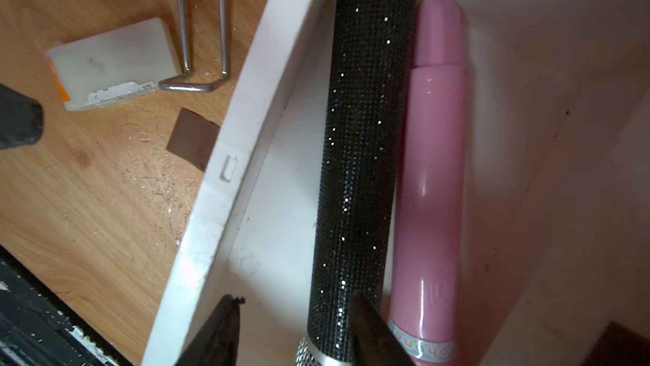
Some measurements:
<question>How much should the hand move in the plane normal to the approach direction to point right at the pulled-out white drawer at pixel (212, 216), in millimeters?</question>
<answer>It's 31 millimeters left and 29 millimeters up in the gripper's frame.</answer>
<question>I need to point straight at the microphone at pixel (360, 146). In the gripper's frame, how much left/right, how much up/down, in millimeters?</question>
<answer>Aligning the claw with the microphone at pixel (360, 146) in the gripper frame takes 34 millimeters right and 38 millimeters up.</answer>
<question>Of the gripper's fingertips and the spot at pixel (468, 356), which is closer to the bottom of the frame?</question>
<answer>The spot at pixel (468, 356) is closer to the bottom edge than the gripper's fingertips.</answer>
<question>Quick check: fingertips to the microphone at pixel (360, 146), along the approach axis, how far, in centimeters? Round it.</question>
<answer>That'd be 6 centimeters.</answer>
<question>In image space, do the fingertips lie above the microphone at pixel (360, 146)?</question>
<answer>No.</answer>
